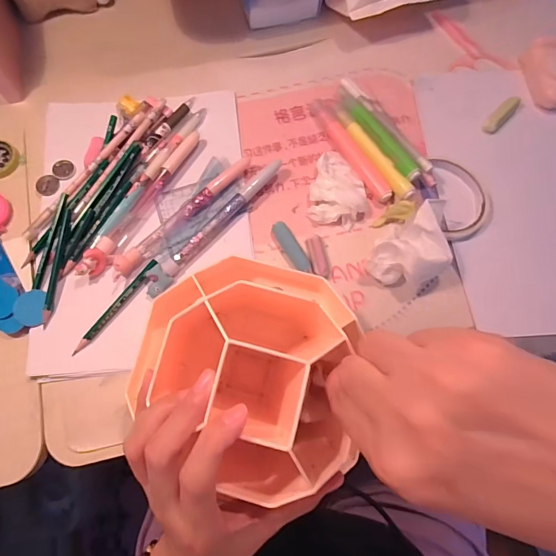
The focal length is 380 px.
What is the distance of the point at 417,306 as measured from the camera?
37.4cm

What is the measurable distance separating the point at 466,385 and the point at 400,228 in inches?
9.47

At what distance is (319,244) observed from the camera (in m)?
0.371

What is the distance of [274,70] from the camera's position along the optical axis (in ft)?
1.487

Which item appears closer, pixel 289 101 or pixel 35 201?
pixel 35 201

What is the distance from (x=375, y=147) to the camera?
0.402 metres

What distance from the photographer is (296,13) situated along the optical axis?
1.496 ft

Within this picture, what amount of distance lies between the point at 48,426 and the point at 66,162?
0.860ft

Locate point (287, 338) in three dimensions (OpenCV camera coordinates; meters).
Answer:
(0.005, 0.051, 0.335)

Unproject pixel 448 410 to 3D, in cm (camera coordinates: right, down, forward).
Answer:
(5.7, 4.5, 14.4)

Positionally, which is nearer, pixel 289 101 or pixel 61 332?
pixel 61 332

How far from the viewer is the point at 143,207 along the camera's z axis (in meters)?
0.371

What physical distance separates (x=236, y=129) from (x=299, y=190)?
101 mm

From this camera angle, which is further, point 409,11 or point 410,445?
point 409,11

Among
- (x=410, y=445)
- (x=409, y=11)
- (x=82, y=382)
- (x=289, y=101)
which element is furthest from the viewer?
(x=409, y=11)

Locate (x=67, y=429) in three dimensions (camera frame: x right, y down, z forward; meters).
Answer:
(-0.185, 0.132, 0.314)

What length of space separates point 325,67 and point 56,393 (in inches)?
17.94

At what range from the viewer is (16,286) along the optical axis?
33.6 cm

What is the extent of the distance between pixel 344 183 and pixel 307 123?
0.088m

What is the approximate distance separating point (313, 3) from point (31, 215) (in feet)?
1.326

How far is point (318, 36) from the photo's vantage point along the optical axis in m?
0.466

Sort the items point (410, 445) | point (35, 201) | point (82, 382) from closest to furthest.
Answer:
point (410, 445) → point (82, 382) → point (35, 201)

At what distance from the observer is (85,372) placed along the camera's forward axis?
327mm
